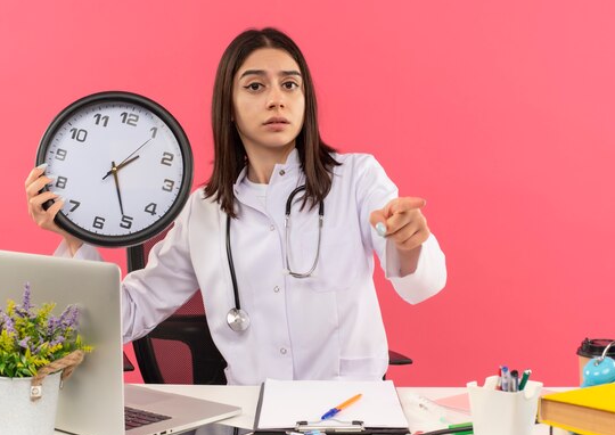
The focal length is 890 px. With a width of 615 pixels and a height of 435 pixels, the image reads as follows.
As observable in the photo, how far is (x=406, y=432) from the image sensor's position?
1.48m

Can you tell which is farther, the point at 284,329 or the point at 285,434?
the point at 284,329

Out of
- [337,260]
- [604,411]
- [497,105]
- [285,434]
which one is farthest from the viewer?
[497,105]

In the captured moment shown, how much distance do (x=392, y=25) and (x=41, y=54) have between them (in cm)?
136

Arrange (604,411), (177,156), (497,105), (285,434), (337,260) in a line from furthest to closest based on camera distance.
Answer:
(497,105)
(337,260)
(177,156)
(285,434)
(604,411)

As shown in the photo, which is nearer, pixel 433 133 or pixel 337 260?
pixel 337 260

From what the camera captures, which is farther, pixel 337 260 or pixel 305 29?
pixel 305 29

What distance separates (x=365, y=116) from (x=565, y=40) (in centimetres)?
81

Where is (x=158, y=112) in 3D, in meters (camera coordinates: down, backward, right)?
(-0.22, -1.89, -0.32)

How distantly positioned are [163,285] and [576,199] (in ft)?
5.96

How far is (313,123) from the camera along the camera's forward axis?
2296mm

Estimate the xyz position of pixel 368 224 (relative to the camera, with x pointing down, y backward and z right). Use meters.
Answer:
(0.02, -2.25, 0.15)

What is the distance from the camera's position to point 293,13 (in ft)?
11.2

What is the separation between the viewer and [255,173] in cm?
236

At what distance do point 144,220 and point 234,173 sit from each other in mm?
522

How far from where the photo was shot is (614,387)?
1.32 m

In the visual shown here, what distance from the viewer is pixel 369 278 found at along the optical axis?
2.30 m

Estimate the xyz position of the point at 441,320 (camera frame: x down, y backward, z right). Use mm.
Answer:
(399, -3456, 518)

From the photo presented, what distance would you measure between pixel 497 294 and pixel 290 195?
4.86 feet

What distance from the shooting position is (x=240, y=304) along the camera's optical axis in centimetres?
223

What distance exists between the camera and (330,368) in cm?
221

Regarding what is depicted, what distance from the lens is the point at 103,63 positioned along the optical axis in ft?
11.3

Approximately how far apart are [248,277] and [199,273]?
13 cm
